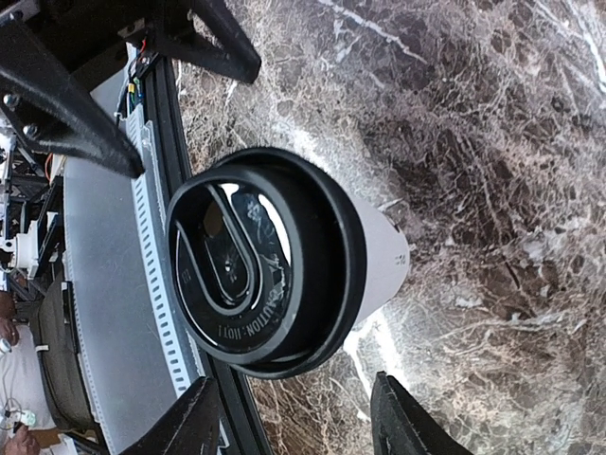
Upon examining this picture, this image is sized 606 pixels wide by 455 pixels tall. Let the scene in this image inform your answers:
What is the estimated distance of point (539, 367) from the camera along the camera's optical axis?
0.137 meters

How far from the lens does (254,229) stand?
10.3cm

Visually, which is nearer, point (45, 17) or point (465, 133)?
point (45, 17)

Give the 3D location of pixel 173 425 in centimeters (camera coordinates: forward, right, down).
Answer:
(6.3, -2.8, 4.6)

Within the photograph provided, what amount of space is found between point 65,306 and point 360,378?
686mm

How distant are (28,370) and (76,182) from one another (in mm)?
619

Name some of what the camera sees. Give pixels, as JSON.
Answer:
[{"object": "lidded cup", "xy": [379, 253]}]

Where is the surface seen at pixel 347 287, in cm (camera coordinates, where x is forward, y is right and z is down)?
(9.5, 1.6, 1.8)

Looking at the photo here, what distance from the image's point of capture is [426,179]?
0.616 feet

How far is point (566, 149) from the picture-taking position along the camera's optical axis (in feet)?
0.444

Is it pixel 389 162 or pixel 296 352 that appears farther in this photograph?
pixel 389 162

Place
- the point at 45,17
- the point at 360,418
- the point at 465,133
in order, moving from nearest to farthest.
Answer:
the point at 45,17
the point at 465,133
the point at 360,418

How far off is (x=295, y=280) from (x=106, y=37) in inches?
5.81

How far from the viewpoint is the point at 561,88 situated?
0.135 meters

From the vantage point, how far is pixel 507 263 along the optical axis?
0.156 meters

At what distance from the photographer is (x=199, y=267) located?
0.385ft

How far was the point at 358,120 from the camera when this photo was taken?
217 millimetres

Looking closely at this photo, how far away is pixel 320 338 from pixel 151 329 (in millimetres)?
330
